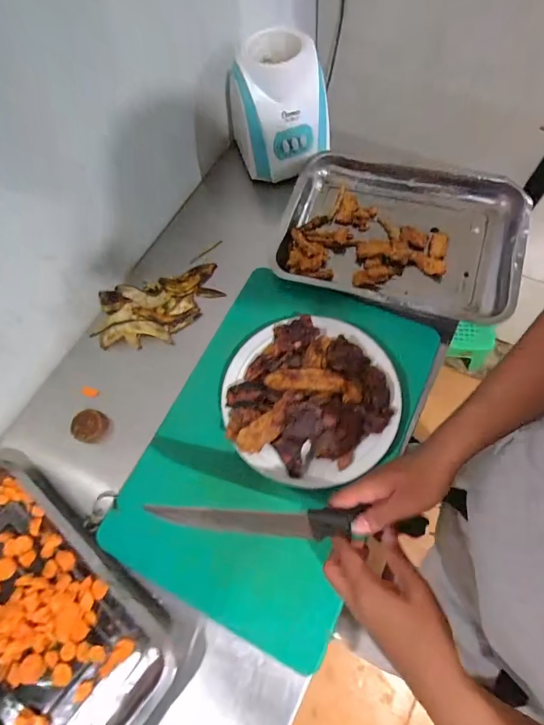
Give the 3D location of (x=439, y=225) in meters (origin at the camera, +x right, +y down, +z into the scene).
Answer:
(0.263, -0.214, 0.595)

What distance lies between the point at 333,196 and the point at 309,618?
0.610 metres

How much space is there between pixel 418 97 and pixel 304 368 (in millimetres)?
647

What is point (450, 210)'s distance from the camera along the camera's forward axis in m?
0.593

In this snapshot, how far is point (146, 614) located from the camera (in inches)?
16.32

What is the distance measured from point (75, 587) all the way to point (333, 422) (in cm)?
36.0

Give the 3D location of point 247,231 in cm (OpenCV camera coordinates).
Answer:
(-4.5, -23.7, 68.6)

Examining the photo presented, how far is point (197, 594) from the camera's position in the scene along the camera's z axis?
43.3 centimetres

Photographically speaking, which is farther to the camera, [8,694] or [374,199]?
[374,199]

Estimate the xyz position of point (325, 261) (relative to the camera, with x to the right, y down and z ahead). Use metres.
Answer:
(0.084, -0.159, 0.595)

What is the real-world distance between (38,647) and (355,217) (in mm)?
701

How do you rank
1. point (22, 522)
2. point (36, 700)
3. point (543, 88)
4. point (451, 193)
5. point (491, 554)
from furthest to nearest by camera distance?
point (543, 88) → point (451, 193) → point (22, 522) → point (36, 700) → point (491, 554)

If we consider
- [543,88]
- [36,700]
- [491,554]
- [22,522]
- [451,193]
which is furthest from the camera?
[543,88]

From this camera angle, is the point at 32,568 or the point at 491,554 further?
the point at 32,568

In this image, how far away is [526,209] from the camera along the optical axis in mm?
539

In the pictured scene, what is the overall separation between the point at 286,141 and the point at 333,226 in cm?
14.6

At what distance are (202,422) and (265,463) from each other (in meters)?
0.118

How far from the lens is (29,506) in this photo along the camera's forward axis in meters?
0.478

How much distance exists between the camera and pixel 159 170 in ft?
2.522

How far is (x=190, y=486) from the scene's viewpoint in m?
0.474

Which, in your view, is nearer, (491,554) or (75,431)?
(491,554)

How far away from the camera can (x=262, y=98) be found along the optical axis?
21.45 inches

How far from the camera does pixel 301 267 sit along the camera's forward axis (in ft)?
1.873
